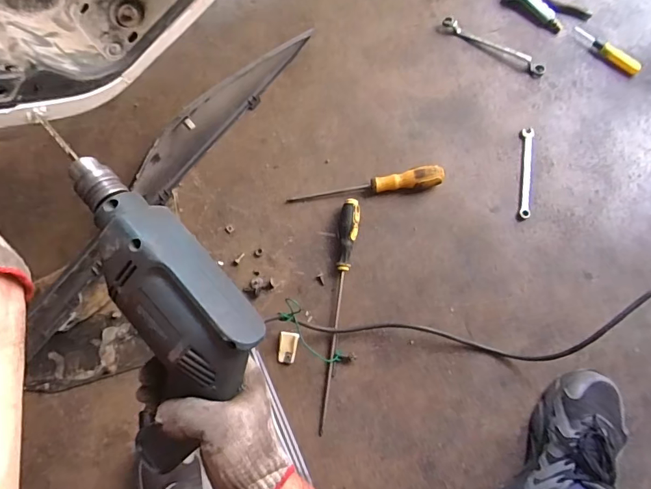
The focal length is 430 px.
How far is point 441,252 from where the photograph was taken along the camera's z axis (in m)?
0.676

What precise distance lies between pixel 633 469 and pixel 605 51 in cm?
69.2

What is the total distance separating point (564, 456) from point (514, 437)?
0.093m

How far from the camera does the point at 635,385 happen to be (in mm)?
630

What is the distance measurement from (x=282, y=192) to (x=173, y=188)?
0.173m

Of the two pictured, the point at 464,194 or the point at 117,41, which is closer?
the point at 117,41

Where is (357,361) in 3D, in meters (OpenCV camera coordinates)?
(0.047, 0.172, 0.626)

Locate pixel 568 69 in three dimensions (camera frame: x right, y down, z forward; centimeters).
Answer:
(43.9, -31.7, 77.3)

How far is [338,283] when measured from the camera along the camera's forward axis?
2.138 feet

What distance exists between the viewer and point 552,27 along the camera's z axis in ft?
2.563

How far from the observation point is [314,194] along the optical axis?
2.253 feet

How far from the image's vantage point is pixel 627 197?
2.340 ft

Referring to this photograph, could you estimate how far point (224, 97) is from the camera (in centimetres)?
64.7

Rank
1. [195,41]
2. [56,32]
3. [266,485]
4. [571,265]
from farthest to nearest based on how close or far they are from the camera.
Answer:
[195,41], [571,265], [56,32], [266,485]

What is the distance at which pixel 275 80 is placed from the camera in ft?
2.415

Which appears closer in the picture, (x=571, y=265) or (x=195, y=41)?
(x=571, y=265)

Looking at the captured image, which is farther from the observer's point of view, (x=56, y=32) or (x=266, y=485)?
(x=56, y=32)

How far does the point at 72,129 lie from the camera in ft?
2.265

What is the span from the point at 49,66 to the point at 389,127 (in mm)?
512

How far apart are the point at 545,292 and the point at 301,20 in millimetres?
628

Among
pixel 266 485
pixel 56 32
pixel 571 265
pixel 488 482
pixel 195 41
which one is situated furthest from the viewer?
pixel 195 41

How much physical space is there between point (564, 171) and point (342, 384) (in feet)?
1.689

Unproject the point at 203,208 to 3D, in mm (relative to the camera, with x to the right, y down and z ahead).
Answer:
(-194, -57, 679)
